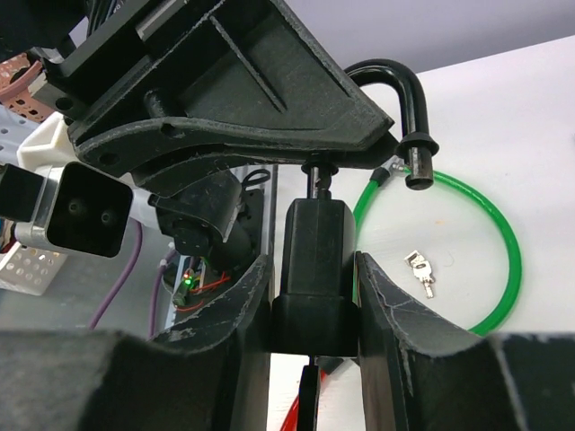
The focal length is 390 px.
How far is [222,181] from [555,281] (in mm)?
344

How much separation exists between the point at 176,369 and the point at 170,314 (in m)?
0.467

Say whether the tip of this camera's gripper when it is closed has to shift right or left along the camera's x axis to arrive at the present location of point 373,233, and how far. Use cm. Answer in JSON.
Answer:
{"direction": "right", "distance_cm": 9.1}

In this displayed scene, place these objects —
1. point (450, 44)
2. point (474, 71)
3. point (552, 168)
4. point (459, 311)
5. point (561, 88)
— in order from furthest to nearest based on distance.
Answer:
point (450, 44) → point (474, 71) → point (561, 88) → point (552, 168) → point (459, 311)

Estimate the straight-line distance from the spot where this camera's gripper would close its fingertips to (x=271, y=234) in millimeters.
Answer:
361

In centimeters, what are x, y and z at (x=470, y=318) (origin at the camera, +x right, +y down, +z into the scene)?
(17.8, 10.0, 36.2)

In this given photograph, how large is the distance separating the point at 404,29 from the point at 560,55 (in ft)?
0.729

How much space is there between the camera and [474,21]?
559 mm

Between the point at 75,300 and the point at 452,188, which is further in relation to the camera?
the point at 75,300

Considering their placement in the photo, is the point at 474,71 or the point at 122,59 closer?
the point at 122,59

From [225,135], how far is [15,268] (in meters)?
0.522

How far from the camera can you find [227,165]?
0.575 ft

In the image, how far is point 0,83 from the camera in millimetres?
472

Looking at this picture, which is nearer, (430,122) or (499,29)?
(430,122)

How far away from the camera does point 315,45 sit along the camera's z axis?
0.448 ft

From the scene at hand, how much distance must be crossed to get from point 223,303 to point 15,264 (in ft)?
1.821

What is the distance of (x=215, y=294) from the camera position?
0.470 m

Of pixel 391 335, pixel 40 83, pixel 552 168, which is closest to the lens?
pixel 391 335

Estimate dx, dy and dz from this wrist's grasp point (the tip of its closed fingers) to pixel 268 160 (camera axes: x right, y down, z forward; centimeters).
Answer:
(-1.9, -3.9, 0.8)

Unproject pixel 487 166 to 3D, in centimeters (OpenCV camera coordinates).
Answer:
(24.3, -5.9, 45.2)

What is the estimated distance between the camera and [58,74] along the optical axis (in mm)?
155

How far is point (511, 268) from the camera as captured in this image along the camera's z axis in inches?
14.41

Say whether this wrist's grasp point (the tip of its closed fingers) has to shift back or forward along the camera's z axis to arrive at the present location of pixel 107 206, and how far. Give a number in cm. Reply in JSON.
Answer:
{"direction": "forward", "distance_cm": 6.0}

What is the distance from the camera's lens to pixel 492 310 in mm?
358

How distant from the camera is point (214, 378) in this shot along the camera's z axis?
0.207 feet

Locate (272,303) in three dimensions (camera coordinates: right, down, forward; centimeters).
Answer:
(-0.4, 2.7, 12.1)

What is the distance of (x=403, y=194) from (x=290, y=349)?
39.1cm
